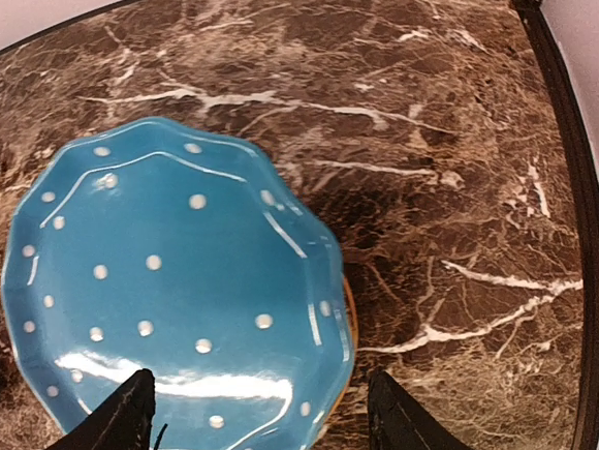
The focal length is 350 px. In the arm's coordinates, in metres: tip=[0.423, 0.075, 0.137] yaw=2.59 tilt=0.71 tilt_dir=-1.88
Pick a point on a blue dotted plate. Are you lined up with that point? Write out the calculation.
Blue dotted plate: pixel (164, 255)
Going straight down, the gripper lands at: (289, 357)
Offset right in the picture ≈ -0.059 m
Offset up in the picture ≈ 0.048 m
Picture right, in the arm's axes = (cos(yaw), sin(yaw)) = (cos(2.59), sin(2.59)) = (-0.852, 0.524)
Picture up, in the arm's axes = (-sin(yaw), cos(yaw)) = (-0.524, -0.852)
Move = offset right × picture right + offset up × picture up = -0.059 × (-0.852, 0.524) + 0.048 × (-0.524, -0.852) = (0.025, -0.072) m
Target = tip + move = (0.423, 0.075) + (0.025, -0.072) = (0.448, 0.003) m
Length of the move = √(0.025² + (-0.072)²) = 0.076 m
Lined up (within 0.02 m)? 0.076 ≥ 0.02, so no
